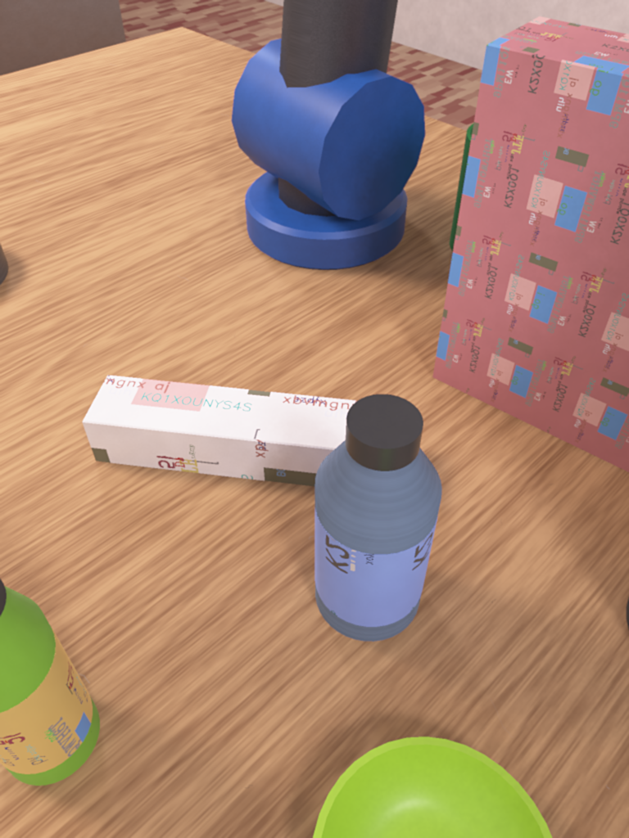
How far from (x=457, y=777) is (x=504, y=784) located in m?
0.020

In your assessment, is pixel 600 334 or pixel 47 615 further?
pixel 600 334

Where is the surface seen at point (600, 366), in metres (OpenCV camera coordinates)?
(0.161, -0.030, 0.384)

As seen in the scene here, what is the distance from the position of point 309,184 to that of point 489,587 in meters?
0.323

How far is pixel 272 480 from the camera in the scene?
0.409 meters

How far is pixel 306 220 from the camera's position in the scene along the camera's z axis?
558 mm

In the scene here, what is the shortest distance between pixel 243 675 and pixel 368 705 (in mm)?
60

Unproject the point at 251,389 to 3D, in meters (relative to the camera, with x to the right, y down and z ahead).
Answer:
(-0.043, -0.020, 0.467)

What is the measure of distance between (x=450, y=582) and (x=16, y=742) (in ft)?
0.703

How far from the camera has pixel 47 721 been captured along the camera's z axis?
261 millimetres

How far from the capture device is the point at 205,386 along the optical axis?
1.367 feet

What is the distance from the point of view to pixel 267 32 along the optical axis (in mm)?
3915

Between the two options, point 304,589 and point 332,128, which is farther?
point 332,128

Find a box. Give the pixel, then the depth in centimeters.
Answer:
[214, 429], 39.1 centimeters

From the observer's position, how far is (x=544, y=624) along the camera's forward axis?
345 millimetres

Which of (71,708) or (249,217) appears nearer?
(71,708)

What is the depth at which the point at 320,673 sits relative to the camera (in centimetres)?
32.7

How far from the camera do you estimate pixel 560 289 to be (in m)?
0.373
